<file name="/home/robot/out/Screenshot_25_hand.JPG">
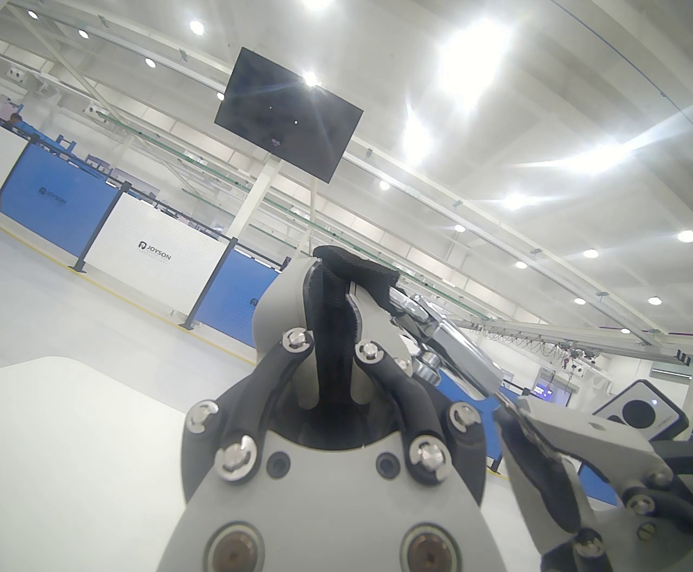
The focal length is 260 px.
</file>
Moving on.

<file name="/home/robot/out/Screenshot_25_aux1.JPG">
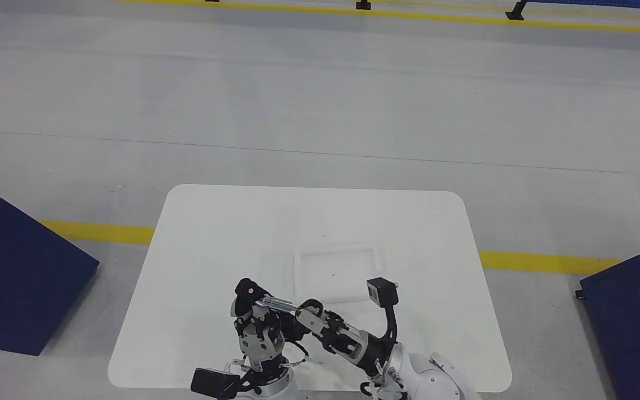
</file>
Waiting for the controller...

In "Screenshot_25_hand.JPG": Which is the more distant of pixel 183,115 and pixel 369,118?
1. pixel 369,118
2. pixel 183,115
2
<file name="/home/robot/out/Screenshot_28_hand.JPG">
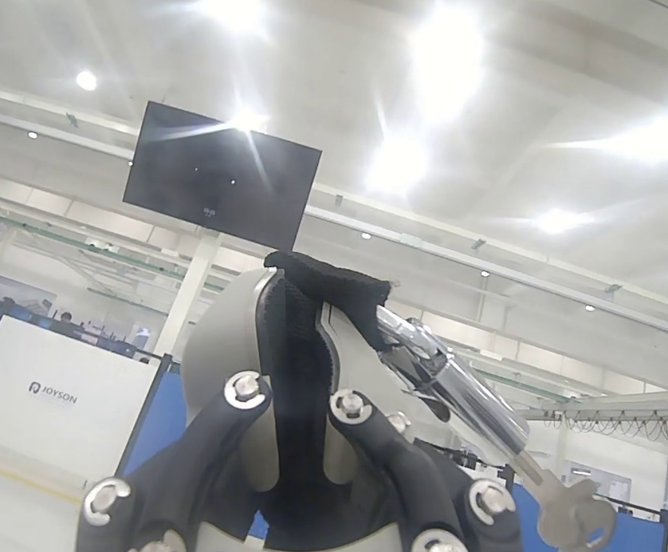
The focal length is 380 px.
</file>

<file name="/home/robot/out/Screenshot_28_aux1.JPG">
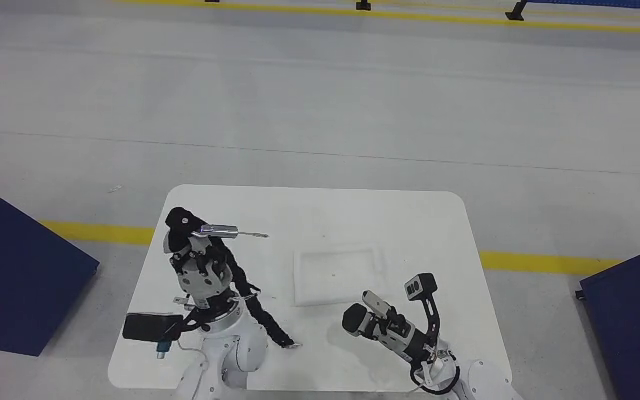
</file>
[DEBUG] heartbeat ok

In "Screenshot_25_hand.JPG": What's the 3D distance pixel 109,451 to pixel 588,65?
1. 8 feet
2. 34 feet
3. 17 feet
3
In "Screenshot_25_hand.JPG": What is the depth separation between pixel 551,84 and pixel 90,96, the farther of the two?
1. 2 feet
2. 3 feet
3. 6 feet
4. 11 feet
3
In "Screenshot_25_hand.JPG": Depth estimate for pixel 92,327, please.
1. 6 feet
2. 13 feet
1
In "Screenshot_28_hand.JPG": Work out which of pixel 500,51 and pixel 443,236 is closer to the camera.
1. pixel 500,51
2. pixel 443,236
1
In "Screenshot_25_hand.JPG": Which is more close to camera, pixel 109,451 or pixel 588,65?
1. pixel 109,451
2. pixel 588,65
1
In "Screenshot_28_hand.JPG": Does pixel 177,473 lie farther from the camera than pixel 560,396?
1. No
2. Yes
1
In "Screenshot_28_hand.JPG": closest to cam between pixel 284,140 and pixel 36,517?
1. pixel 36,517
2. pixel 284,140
1
